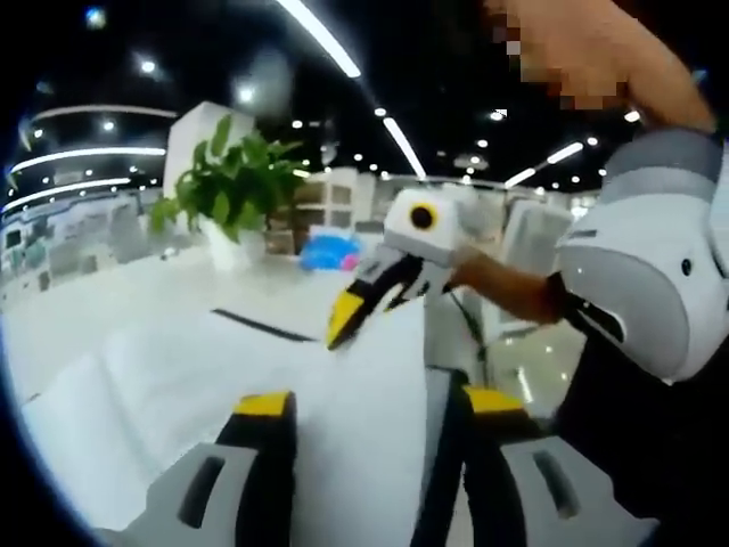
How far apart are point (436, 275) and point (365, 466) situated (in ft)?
0.593

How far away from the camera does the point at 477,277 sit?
0.309m

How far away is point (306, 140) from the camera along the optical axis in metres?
3.963

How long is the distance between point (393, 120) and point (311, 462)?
4.339 metres

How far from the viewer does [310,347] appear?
22.3cm

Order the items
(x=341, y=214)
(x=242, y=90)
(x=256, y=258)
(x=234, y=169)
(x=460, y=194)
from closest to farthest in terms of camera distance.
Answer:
(x=460, y=194)
(x=234, y=169)
(x=256, y=258)
(x=341, y=214)
(x=242, y=90)

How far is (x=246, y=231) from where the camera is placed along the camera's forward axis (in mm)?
470

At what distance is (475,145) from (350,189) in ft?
14.218

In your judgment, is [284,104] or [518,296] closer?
[518,296]

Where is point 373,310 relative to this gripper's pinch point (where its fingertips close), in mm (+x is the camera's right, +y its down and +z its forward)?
(2, -23, 95)

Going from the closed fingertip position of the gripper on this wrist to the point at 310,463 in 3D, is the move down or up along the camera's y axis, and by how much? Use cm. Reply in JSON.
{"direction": "down", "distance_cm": 4.7}

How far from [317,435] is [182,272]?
0.584 m

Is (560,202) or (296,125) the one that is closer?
(296,125)

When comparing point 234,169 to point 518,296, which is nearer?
point 518,296

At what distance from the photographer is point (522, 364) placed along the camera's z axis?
1.329 metres

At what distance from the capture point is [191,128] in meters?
2.064

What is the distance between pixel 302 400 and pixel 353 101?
3993 millimetres

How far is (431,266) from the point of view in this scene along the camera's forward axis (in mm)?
240

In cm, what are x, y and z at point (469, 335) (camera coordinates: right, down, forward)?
(10.9, 6.3, 25.6)

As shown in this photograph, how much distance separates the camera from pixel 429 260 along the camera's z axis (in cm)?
24.3

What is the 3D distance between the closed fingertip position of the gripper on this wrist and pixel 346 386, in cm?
5.2

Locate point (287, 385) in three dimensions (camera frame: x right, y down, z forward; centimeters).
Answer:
(-6.6, 8.1, 16.4)

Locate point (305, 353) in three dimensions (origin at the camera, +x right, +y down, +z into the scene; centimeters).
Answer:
(-6.2, 6.8, 21.0)

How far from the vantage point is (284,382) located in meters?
0.168

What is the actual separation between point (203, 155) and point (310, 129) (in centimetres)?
425.4

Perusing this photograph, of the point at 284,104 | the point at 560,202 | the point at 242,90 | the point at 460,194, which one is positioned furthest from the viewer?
the point at 560,202

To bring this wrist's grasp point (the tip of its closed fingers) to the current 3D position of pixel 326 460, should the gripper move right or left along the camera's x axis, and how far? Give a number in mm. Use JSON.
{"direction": "left", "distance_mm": 23}
